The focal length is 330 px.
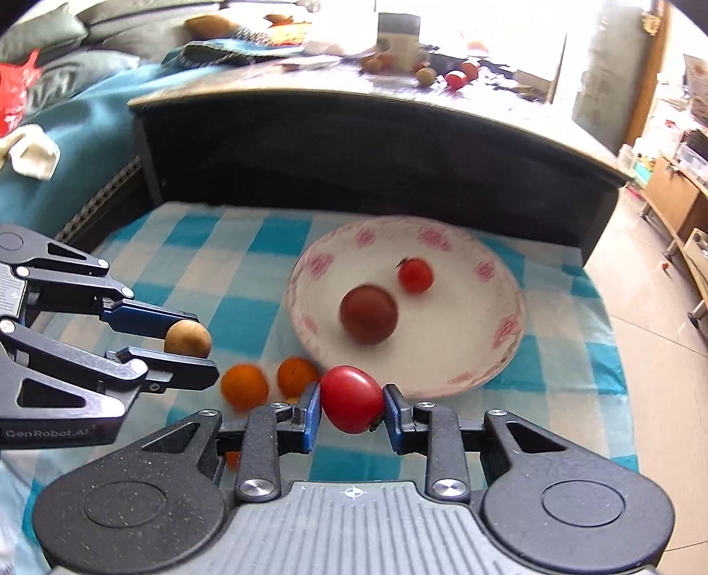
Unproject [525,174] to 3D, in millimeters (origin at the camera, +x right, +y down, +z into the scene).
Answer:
(167, -135, 268)

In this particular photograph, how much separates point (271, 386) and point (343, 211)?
21.8 centimetres

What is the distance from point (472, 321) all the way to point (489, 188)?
0.471 ft

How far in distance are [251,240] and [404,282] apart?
169mm

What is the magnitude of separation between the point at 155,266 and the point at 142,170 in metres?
0.256

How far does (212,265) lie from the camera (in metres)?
0.304

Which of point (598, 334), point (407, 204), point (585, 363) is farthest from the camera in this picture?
point (407, 204)

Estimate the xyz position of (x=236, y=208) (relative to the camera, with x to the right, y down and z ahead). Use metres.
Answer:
(-0.142, -0.126, 0.365)

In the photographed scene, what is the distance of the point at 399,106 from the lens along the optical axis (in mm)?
259

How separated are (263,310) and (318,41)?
90.6 centimetres

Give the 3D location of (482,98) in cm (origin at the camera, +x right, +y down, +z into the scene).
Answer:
(16.5, -27.8, 33.6)

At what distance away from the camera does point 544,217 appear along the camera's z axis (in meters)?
0.293

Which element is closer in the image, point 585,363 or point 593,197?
point 585,363

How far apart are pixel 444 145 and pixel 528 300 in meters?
0.167

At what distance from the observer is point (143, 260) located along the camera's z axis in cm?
30.7

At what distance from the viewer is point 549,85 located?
518 mm

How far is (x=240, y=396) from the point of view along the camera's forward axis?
0.657 feet

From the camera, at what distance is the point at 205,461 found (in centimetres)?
6.4

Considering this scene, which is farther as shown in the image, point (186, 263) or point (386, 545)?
point (186, 263)

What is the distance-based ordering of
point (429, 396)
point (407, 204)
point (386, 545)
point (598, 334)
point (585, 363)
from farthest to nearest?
point (407, 204) > point (598, 334) > point (585, 363) > point (429, 396) > point (386, 545)

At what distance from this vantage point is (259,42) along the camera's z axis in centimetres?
91.7

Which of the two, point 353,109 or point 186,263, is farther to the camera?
point 186,263

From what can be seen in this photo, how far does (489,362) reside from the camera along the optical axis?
211 mm
